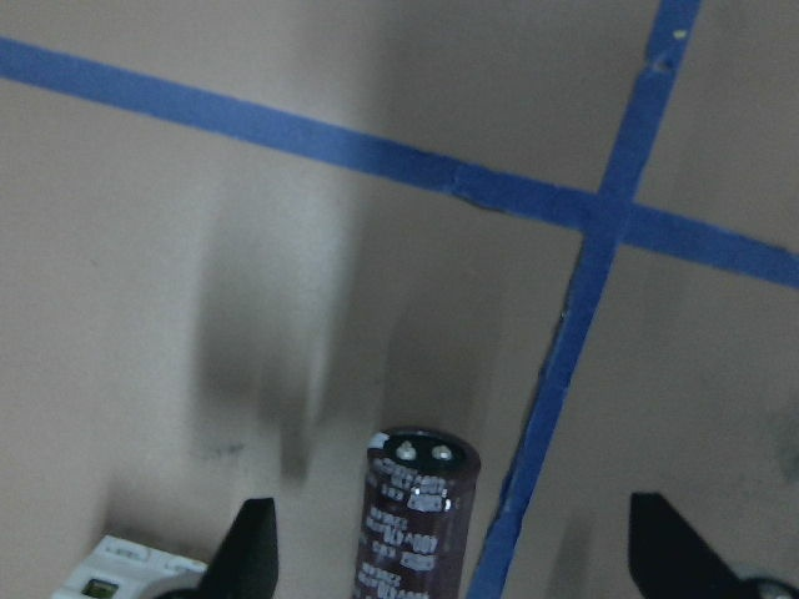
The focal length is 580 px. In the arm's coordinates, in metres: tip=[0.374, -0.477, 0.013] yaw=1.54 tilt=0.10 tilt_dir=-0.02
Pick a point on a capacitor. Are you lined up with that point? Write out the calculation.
Capacitor: pixel (418, 517)
Where the gripper would land: (447, 508)
Offset right in the image ≈ -0.008 m
Offset up in the image ≈ 0.009 m
Image right, in the arm's axes = (cos(yaw), sin(yaw)) = (cos(1.54), sin(1.54)) = (0.031, 1.000)
Image up, in the arm's axes = (-sin(yaw), cos(yaw)) = (-1.000, 0.031)
Move = offset right · image right + offset up · image up = -0.008 · (0.031, 1.000) + 0.009 · (-1.000, 0.031) = (-0.009, -0.008) m
Target = tip + move = (0.374, -0.477) + (-0.009, -0.008) = (0.365, -0.485) m
Length of the move = √((-0.009)² + (-0.008)²) = 0.012 m
Lined up (within 0.02 m)? 0.012 < 0.02, so yes
